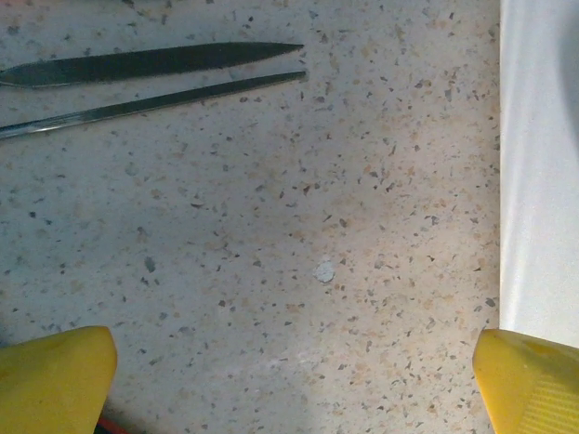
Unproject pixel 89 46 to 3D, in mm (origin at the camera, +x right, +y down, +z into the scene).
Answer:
(-64, -55, 114)

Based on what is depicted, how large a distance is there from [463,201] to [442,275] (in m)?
0.030

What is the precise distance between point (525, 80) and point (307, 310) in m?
0.121

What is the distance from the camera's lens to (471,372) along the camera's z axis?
15.4cm

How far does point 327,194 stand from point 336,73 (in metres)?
0.042

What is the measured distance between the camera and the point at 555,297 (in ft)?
0.503

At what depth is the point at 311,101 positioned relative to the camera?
4.97 inches

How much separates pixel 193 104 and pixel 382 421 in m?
0.146

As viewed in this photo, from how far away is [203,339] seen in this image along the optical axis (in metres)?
0.135

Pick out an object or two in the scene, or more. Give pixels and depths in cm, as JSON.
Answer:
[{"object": "tabletop", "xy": [269, 225], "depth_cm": 13.1}]

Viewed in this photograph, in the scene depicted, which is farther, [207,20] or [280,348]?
[280,348]

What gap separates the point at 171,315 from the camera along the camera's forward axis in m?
0.132

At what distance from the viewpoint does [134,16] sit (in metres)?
0.114

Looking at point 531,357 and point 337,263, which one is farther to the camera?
point 337,263

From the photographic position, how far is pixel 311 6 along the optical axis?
0.396 ft

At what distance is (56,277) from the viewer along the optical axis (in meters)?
0.124

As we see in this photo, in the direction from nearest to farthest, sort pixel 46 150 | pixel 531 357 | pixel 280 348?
pixel 531 357 < pixel 46 150 < pixel 280 348

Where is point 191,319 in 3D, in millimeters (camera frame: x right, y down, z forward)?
(-36, 38, 133)
